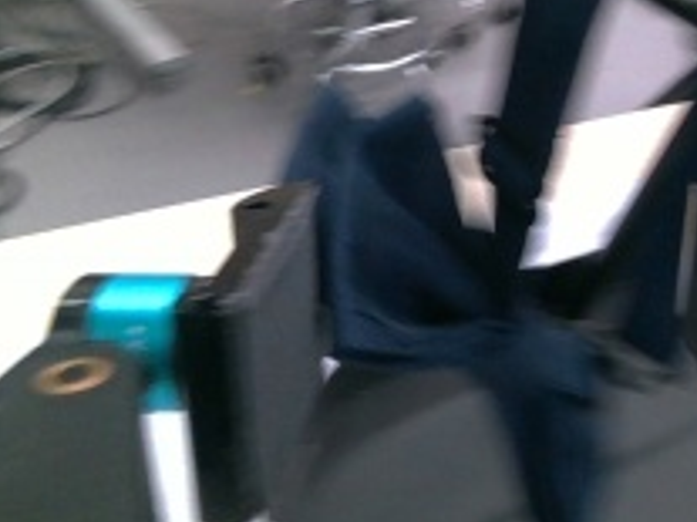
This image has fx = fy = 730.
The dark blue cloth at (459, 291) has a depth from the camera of 0.16 m.
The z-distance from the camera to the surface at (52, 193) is 1.30 m.
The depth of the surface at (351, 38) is 1.70 m.
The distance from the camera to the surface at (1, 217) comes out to 1.24 m.
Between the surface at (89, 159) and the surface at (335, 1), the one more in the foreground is the surface at (89, 159).
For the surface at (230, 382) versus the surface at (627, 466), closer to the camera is the surface at (230, 382).
